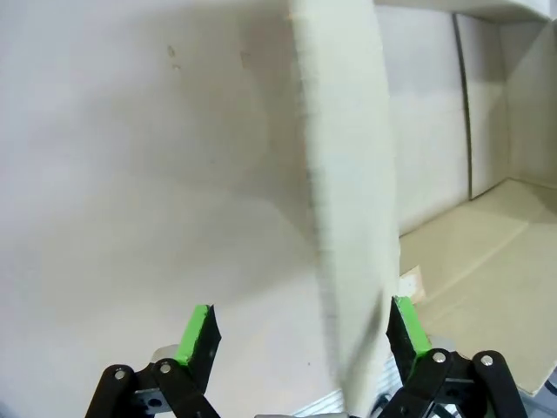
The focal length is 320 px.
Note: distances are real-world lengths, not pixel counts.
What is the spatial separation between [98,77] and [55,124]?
48 millimetres

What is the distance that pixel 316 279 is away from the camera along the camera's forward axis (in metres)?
0.31

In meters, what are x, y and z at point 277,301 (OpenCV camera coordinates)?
(-0.002, 0.086, 0.301)

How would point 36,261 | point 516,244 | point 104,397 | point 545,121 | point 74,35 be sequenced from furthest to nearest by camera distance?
1. point 545,121
2. point 516,244
3. point 36,261
4. point 74,35
5. point 104,397

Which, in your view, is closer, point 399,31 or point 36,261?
point 36,261

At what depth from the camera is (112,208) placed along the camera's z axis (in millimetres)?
220

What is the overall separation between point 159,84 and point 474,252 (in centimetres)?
31.8

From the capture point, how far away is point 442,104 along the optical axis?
313mm

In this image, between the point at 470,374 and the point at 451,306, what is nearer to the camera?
the point at 470,374

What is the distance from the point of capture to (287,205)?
0.28 meters

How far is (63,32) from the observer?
0.17 meters

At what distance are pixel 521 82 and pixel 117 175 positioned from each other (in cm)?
51.0

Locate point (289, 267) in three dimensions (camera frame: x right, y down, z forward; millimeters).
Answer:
(10, 51, 296)

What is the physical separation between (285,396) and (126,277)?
246mm

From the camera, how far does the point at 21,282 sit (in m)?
0.20

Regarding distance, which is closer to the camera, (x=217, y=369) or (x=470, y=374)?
(x=470, y=374)

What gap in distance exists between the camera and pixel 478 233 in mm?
303

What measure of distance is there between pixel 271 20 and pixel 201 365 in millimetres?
247

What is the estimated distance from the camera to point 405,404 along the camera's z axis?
0.229 feet

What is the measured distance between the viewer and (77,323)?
22.9cm

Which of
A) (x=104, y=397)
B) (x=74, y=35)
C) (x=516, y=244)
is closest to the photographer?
(x=104, y=397)

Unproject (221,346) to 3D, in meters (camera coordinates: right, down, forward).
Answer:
(-0.057, 0.131, 0.292)

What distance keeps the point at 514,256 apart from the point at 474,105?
0.20 meters
